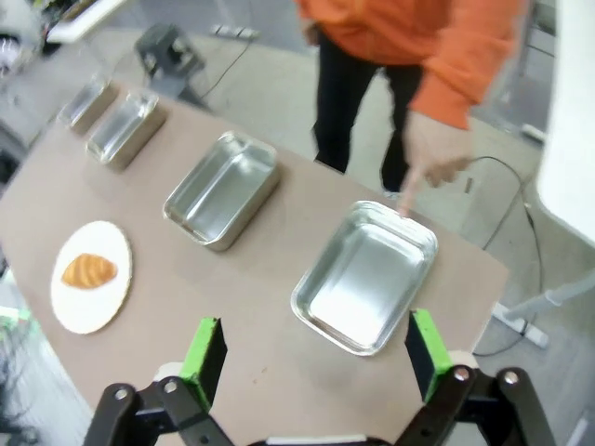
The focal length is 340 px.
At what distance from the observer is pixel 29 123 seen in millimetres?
2288

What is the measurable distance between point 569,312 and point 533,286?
22.0 cm

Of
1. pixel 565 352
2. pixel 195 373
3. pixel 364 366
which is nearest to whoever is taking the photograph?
pixel 195 373

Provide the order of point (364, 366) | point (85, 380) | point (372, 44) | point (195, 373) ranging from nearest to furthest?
point (195, 373)
point (364, 366)
point (85, 380)
point (372, 44)

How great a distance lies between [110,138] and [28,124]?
272.7cm

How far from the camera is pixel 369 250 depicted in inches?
18.71

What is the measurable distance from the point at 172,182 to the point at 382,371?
48.6 cm

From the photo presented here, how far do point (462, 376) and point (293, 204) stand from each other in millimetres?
452

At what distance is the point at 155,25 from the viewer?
1.734 meters

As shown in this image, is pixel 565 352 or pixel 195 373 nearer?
pixel 195 373

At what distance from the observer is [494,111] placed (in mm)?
1549

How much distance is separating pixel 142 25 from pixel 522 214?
3.683m

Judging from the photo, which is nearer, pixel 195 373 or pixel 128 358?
pixel 195 373

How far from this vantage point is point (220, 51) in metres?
2.211

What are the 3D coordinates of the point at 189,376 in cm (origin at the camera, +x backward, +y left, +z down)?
(-9.4, 3.4, 4.6)

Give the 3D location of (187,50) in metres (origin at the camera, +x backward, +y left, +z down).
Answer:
(-2.059, 0.786, -1.275)

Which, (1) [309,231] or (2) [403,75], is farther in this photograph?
(2) [403,75]

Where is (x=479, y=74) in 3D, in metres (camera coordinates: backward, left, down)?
(-0.332, -0.218, -0.187)

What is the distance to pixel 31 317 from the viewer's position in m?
0.731

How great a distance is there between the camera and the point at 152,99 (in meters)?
0.646

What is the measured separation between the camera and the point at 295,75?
194.3 cm

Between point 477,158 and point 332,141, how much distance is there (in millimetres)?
867

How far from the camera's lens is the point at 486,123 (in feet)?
5.018
